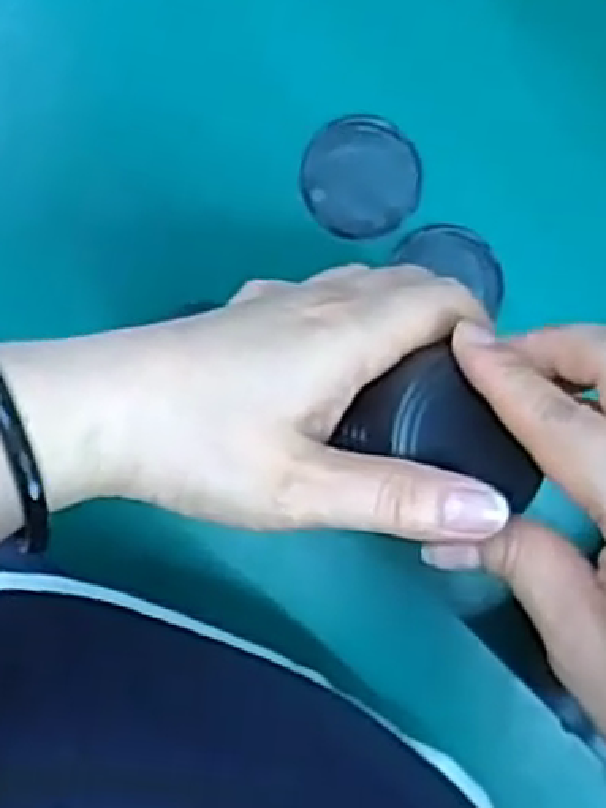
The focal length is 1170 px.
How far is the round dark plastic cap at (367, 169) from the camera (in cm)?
48.5
